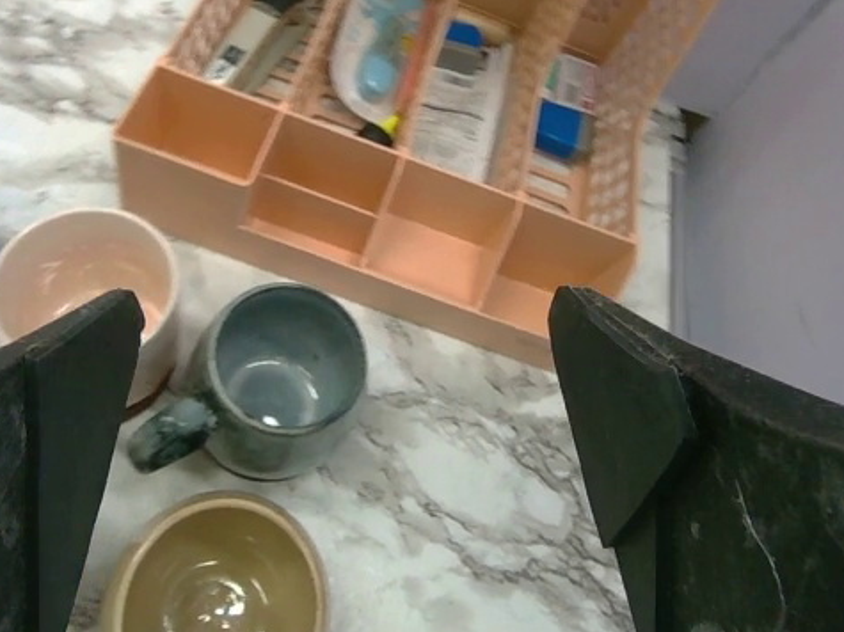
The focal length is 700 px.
Ignoring left-right and up-down, how far ahead of the fingers along the gripper's pointing direction is the tan cup @ column 82, row 254? Answer: Around 5.8 in to go.
How far ahead of the fingertips is the dark grey-teal cup @ column 276, row 370, measured along the gripper's pointing direction? Answer: 4.6 in or so.
If I wanted my jaws lined up with the tan cup @ column 82, row 254, how far would I slide sideways? Answer: Best guess: 6.0 in left.
Is the dark grey-teal cup @ column 276, row 370 further left than the gripper is? Yes or no? Answer: Yes
